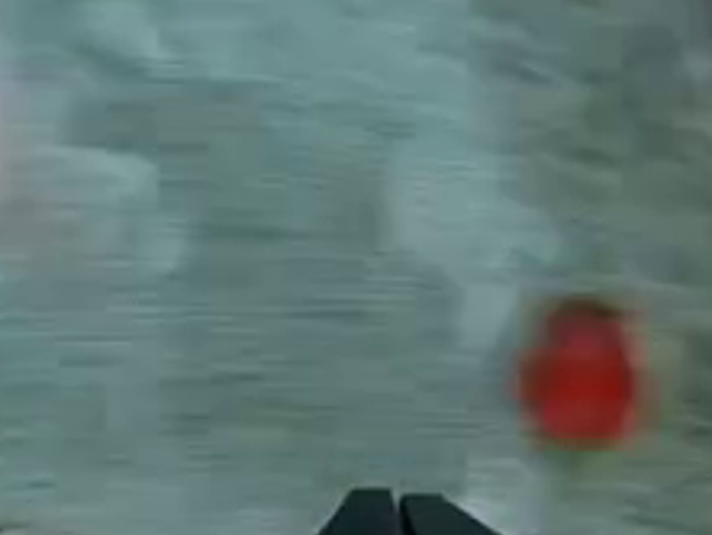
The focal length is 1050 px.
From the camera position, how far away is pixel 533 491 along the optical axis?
15.3 centimetres

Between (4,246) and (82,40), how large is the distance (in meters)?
0.03

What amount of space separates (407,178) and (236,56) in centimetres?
2.9

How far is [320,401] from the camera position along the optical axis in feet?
0.49

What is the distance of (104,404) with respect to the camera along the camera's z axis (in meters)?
0.15

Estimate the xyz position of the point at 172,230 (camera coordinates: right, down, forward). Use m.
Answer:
(-0.026, -0.005, 0.147)

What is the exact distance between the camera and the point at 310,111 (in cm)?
14.7

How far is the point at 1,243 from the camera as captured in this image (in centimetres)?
14.5

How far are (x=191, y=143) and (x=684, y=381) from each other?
0.08 m

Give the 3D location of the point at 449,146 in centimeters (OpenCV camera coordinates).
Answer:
(1.3, -1.7, 15.0)

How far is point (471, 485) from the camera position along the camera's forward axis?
15.3 cm

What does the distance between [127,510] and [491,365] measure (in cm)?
5.7

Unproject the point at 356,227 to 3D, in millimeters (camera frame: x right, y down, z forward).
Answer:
(0, -5, 150)

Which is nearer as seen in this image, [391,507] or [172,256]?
[391,507]

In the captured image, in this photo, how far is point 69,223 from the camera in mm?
146

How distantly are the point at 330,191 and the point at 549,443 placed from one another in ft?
0.16

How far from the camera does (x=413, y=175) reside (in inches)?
5.89

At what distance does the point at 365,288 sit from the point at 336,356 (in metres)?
0.01

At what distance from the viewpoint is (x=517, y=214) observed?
15.2 cm
